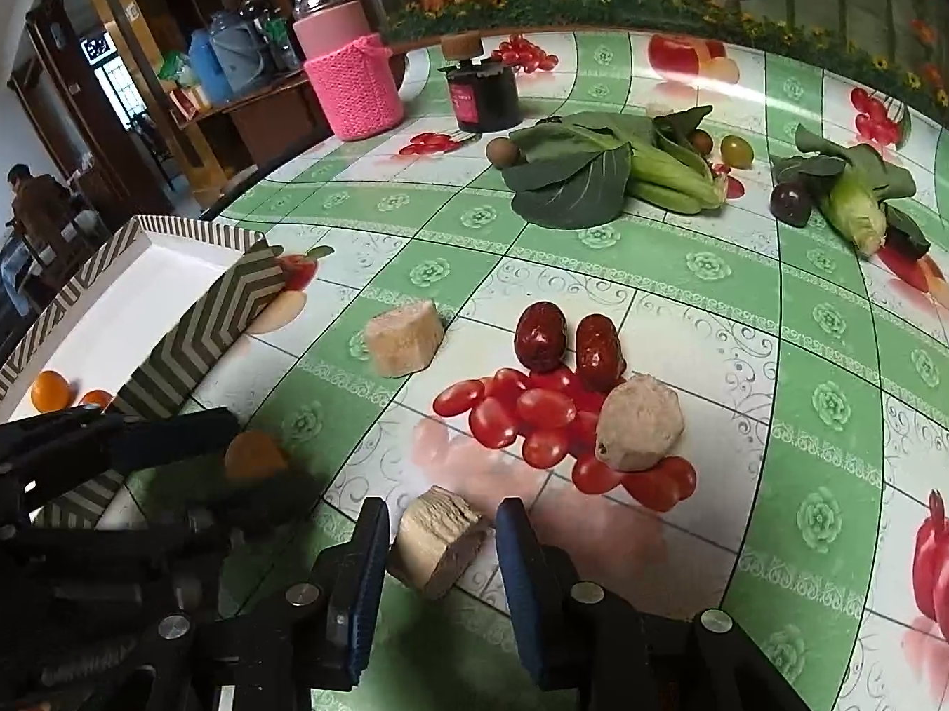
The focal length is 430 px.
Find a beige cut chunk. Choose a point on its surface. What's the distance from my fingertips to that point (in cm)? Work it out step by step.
Where the fingertips would meet: pixel (438, 522), depth ≈ 12.9 cm
Beige cut chunk: pixel (440, 549), depth ≈ 10.7 cm
Forward = object depth - fingertip depth = 10.7 - 12.9 = -2.2 cm
Right of the fingertips ≈ 0.0 cm
Down from the fingertips ≈ 0.1 cm
Straight-line distance = sqrt(forward^2 + right^2 + down^2) = sqrt((-2.2)^2 + 0.0^2 + 0.1^2) = 2.2 cm
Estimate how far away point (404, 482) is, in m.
0.15
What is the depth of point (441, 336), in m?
0.18
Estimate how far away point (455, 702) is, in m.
0.10
